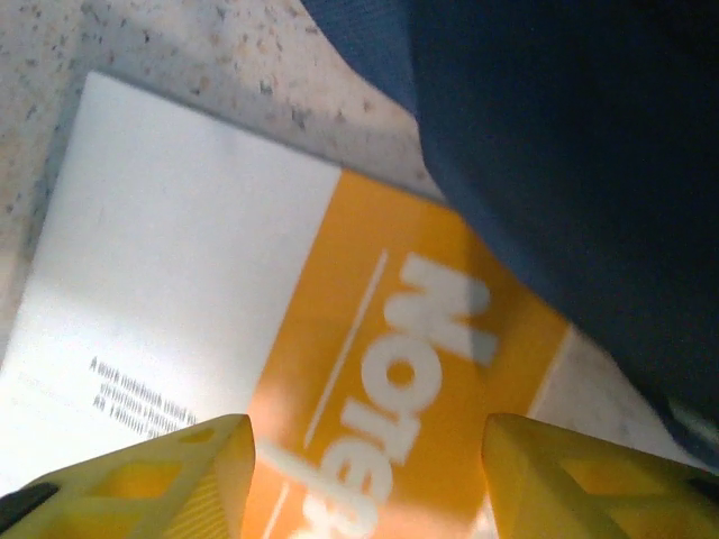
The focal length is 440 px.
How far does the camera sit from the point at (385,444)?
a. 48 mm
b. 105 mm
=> b. 105 mm
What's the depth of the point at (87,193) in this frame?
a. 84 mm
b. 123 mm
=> b. 123 mm
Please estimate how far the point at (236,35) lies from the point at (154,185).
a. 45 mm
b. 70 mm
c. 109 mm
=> a. 45 mm
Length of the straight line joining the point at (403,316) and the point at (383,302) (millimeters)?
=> 6 mm
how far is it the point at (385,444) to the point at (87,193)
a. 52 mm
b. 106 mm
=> b. 106 mm
